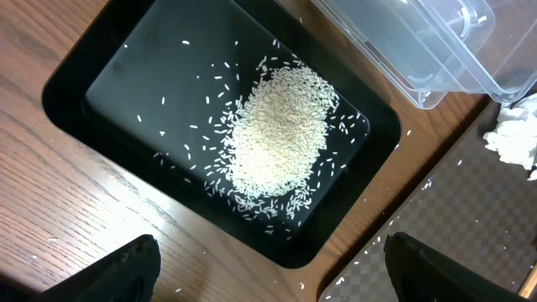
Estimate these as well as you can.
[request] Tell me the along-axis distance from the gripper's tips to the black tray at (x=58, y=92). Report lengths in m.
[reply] 0.140 m
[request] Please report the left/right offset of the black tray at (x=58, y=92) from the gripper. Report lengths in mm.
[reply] left 167 mm
